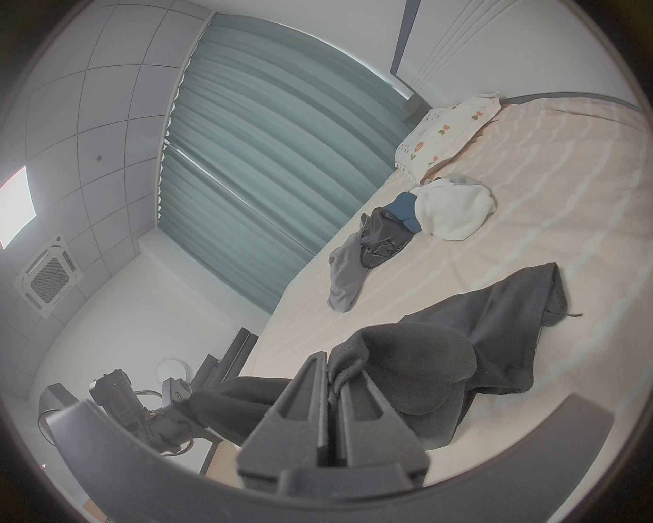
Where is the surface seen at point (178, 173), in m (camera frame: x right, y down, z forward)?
(-1.943, -1.165, 1.734)

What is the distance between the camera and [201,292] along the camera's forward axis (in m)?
2.453

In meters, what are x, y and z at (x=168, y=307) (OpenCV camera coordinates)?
(-2.564, 0.743, 2.219)

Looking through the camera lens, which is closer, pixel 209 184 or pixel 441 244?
pixel 441 244

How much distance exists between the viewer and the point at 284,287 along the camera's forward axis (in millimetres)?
2469

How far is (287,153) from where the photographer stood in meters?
1.428

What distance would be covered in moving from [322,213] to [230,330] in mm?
2485

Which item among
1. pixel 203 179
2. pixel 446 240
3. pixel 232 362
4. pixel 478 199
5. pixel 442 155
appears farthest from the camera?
pixel 232 362

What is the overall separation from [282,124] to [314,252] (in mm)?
1340

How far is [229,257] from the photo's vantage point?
238.2 centimetres

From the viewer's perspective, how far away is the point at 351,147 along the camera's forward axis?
1.306 meters

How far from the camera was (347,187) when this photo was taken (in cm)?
151.1

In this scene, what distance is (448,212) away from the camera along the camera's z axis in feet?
0.904

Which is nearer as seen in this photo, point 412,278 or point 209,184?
point 412,278

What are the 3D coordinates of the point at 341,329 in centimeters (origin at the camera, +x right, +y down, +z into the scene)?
(4.2, 17.8, 44.8)

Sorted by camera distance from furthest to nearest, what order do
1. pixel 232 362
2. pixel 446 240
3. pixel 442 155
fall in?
pixel 232 362
pixel 442 155
pixel 446 240

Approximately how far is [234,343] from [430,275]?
2884mm

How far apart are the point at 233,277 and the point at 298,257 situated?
4.314 feet

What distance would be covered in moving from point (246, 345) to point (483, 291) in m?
2.980

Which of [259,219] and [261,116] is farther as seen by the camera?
[259,219]

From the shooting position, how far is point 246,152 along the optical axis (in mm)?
1482

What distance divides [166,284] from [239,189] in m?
2.234

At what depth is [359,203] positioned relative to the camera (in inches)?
61.86
